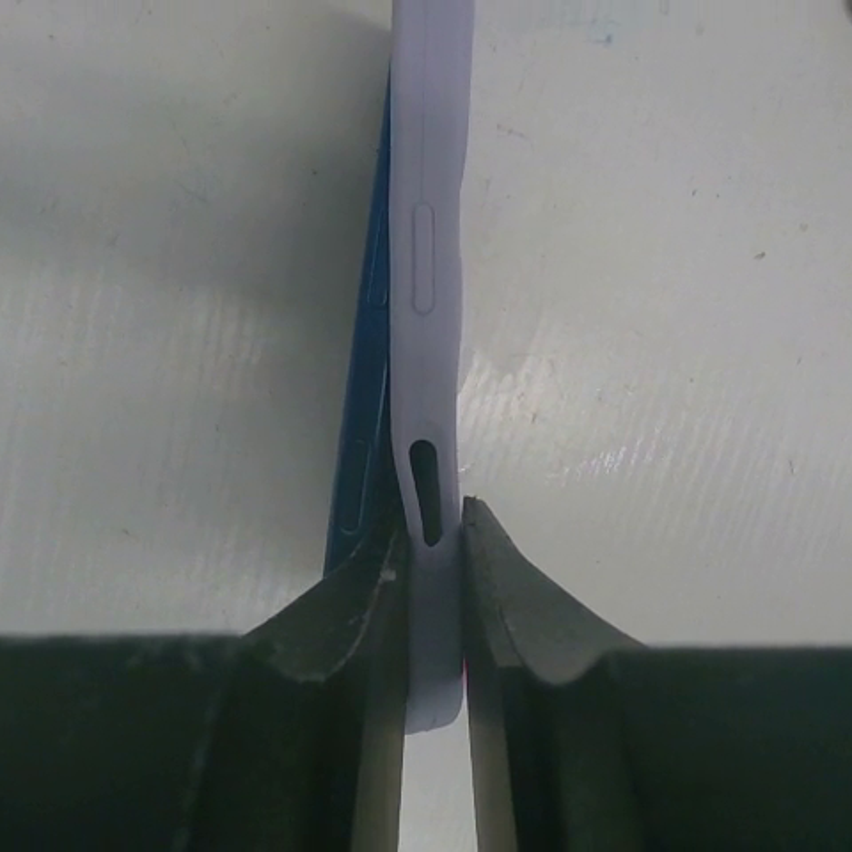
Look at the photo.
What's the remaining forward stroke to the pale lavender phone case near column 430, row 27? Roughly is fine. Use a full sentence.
To be level with the pale lavender phone case near column 430, row 27, the gripper must still advance 4 centimeters.
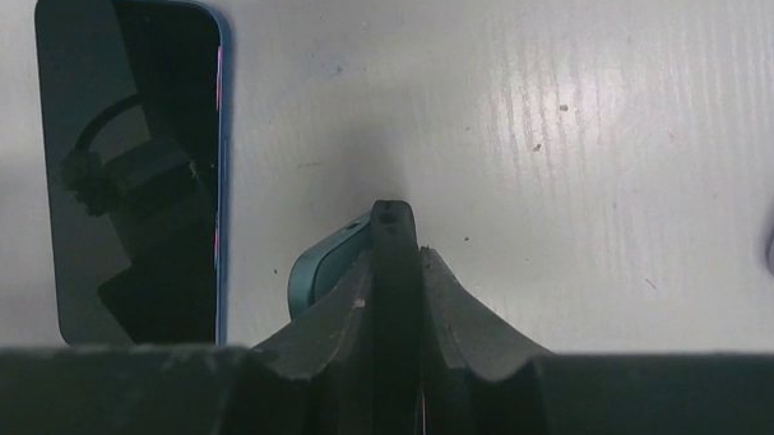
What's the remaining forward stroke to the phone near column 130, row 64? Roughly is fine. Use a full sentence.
To be level with the phone near column 130, row 64, the gripper must still advance 7 centimeters.
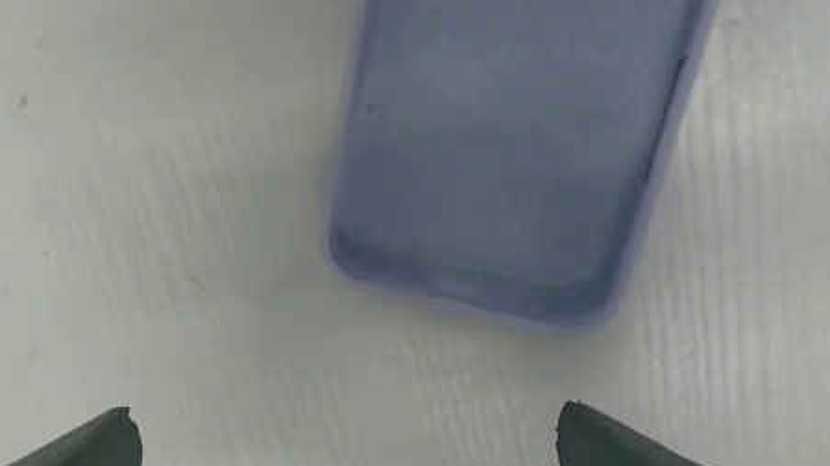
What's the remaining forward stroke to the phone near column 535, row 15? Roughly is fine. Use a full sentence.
To be level with the phone near column 535, row 15, the gripper must still advance 8 centimeters.
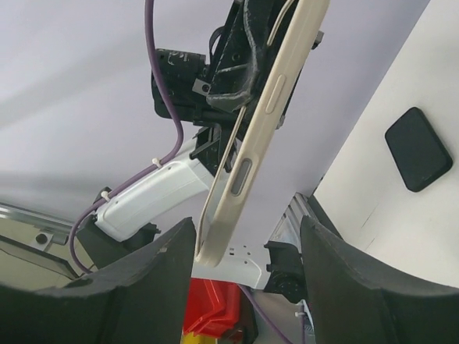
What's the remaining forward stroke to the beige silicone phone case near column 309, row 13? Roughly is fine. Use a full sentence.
To be level with the beige silicone phone case near column 309, row 13, the gripper must still advance 6 centimeters.
